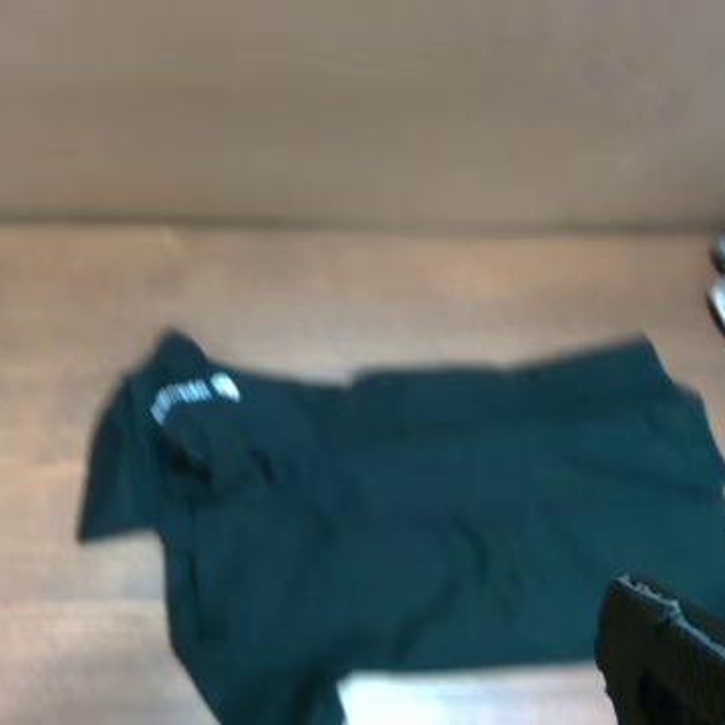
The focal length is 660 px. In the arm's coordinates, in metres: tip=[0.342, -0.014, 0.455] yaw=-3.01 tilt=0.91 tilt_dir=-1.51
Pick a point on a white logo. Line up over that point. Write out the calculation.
White logo: at (192, 391)
Going straight down, the gripper lands at: (232, 665)
Gap right in the image ~ -0.041 m
Gap up in the image ~ 0.199 m
Image right, in the arm's axes = (cos(yaw), sin(yaw)) = (cos(-3.01), sin(-3.01)) = (-0.991, -0.131)
Image up, in the arm's axes = (-sin(yaw), cos(yaw)) = (0.131, -0.991)
Move = gap right * image right + gap up * image up = -0.041 * (-0.991, -0.131) + 0.199 * (0.131, -0.991) = (0.067, -0.192) m
Target = tip + move = (0.342, -0.014) + (0.067, -0.192) = (0.409, -0.206) m
Distance to move = sqrt(0.067**2 + (-0.192)**2) = 0.203 m
Lined up to begin with (within 0.02 m)? 0.203 >= 0.02, so no
